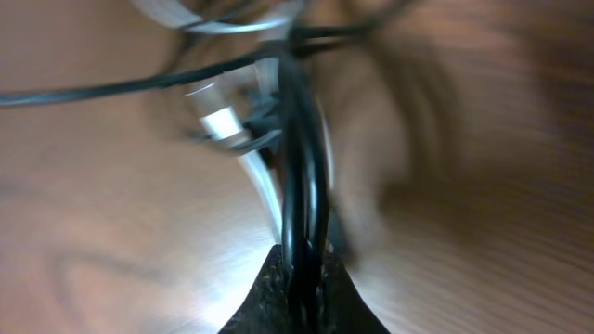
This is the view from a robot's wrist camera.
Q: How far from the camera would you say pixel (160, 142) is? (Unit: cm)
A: about 19.6 centimeters
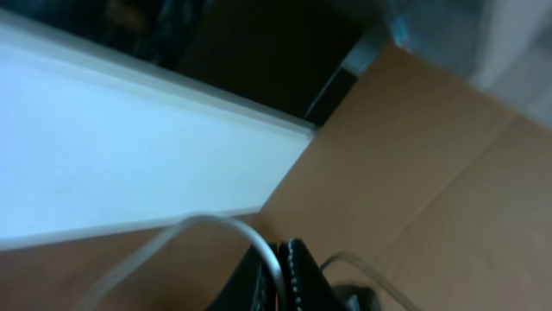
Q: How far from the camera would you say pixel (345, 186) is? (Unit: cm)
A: about 93.4 centimeters
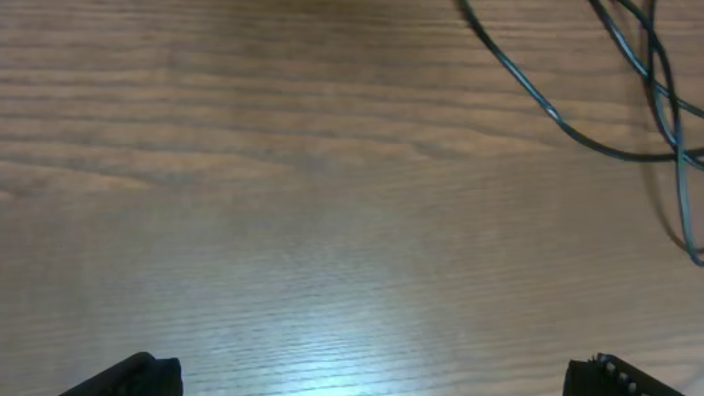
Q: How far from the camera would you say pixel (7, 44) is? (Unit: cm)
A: about 27.5 centimeters
